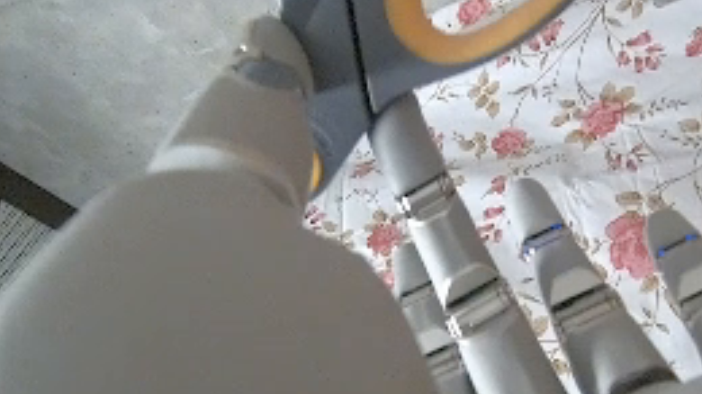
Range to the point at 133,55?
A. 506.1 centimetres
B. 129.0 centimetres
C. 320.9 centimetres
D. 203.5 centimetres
B
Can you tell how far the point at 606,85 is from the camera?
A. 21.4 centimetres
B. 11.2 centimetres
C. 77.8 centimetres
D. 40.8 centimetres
C
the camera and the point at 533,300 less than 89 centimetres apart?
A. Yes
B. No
A
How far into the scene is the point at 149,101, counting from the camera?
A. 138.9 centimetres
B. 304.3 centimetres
A
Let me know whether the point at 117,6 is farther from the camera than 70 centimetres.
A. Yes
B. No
A
